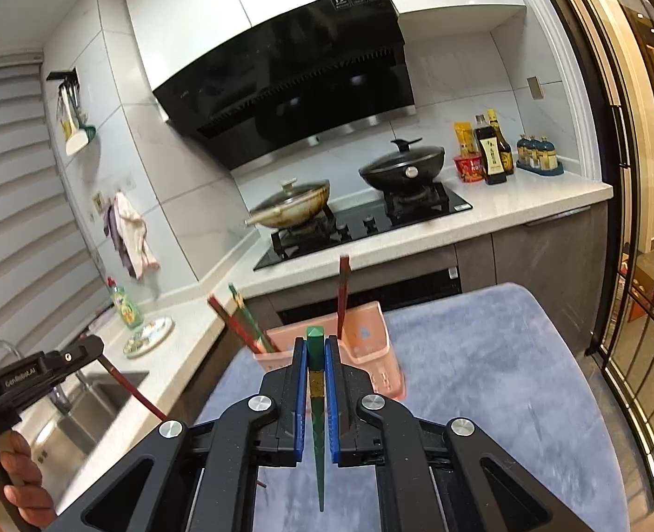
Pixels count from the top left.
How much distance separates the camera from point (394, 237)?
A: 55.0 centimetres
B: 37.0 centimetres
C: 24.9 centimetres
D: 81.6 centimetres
D
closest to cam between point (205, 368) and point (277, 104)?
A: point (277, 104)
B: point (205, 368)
B
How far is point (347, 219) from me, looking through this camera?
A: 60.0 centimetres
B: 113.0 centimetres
B
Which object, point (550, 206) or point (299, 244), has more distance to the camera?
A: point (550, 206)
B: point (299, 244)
B
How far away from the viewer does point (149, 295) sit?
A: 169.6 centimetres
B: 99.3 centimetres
B
